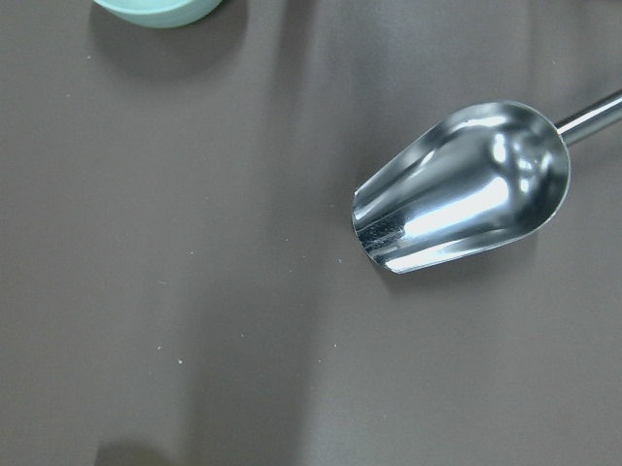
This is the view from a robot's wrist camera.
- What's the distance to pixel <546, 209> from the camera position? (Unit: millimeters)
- Around 305 millimeters.
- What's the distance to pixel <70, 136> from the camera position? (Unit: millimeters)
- It's 371 millimeters away.
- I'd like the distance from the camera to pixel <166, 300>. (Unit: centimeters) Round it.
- The depth is 35 centimeters.
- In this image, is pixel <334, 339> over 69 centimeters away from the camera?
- No.
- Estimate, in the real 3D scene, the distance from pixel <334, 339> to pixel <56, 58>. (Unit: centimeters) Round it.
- 33 centimeters
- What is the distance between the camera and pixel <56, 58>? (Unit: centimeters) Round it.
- Roughly 38 centimeters from the viewpoint.
